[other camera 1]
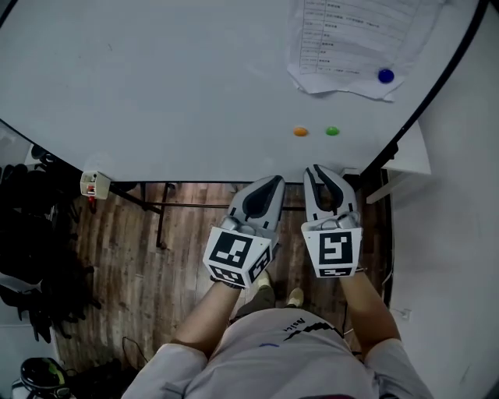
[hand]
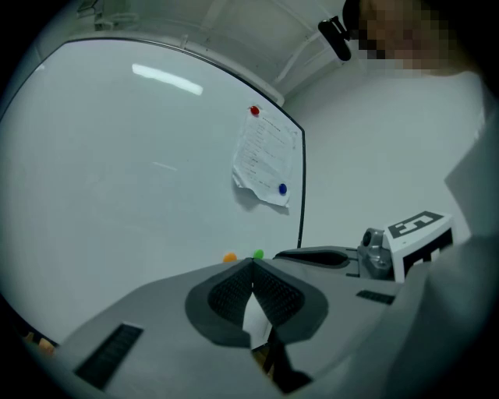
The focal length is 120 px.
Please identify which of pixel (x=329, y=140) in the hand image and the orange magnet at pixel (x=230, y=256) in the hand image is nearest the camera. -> orange magnet at pixel (x=230, y=256) in the hand image
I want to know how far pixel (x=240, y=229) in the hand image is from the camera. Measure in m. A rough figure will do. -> 0.25
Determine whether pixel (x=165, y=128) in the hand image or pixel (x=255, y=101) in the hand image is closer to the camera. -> pixel (x=165, y=128) in the hand image
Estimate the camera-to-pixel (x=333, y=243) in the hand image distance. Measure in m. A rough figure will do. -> 0.78
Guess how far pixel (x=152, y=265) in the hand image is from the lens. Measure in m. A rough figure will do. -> 0.15
